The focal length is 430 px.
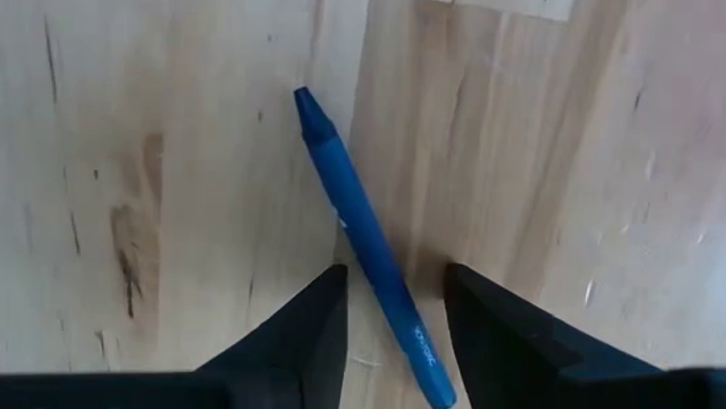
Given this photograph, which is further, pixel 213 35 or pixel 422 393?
pixel 422 393

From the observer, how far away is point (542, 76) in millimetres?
93

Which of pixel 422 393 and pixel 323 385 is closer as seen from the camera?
pixel 323 385

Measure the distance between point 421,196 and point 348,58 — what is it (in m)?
0.035

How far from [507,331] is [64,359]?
4.58 inches

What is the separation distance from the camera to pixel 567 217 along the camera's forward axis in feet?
0.332

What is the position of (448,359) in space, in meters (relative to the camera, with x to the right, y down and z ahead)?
(0.023, 0.041, 0.112)

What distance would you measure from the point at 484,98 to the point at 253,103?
0.168ft

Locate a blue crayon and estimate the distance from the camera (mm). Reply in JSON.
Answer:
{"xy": [368, 249], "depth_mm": 102}

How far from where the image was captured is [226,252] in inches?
4.16

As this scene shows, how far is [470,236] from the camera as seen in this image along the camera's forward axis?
0.338 ft

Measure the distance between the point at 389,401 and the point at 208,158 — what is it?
0.079 metres

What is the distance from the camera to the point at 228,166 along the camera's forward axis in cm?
10.0

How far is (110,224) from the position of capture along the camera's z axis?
104 mm

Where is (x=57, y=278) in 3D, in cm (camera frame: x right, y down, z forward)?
(-7.8, 1.9, 10.9)

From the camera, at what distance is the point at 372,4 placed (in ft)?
0.295

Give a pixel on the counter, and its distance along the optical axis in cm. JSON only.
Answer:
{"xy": [131, 168], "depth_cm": 10.1}

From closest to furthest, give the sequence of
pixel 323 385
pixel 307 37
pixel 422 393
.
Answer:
pixel 323 385
pixel 307 37
pixel 422 393

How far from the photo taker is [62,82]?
0.314 feet
